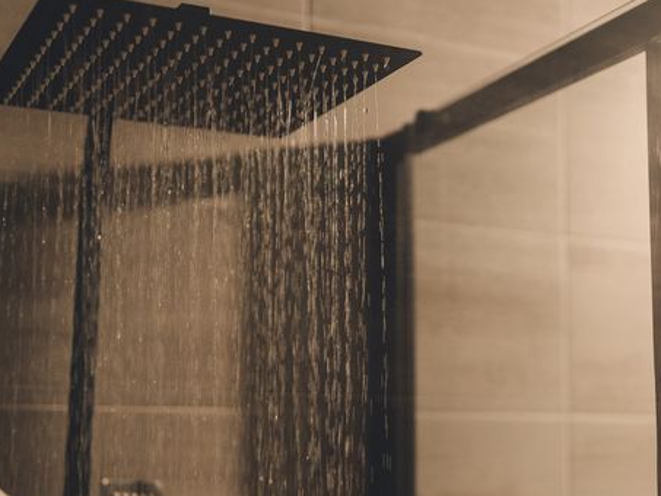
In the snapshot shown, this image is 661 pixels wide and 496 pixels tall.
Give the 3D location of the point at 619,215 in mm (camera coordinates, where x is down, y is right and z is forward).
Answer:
(-34, 296, 1114)

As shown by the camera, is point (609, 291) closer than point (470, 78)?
Yes

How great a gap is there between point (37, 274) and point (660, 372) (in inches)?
27.5

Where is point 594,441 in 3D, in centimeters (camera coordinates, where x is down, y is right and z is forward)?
(21, 28, 116)

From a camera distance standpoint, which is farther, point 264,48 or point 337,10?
point 337,10

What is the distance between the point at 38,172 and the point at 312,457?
472mm

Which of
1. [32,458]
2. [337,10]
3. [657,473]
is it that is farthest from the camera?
[337,10]

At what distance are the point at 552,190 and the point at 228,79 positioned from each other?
384mm

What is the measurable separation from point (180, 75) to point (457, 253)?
45 cm

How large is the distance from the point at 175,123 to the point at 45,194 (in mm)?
169

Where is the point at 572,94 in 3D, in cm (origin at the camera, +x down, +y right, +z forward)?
(-17, 27, 120)

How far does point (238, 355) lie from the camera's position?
1.36 metres

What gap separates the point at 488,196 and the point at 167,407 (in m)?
0.46

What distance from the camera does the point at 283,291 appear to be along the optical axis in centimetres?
139

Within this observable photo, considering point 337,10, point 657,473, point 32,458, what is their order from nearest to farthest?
1. point 657,473
2. point 32,458
3. point 337,10

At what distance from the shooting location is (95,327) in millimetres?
1254

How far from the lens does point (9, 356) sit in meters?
1.26

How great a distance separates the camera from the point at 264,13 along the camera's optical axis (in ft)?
4.78

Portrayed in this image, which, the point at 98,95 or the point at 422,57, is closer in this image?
the point at 98,95

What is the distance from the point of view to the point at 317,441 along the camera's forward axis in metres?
1.38

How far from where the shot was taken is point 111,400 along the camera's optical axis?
1292mm

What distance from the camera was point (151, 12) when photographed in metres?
1.03

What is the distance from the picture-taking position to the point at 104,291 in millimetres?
1289
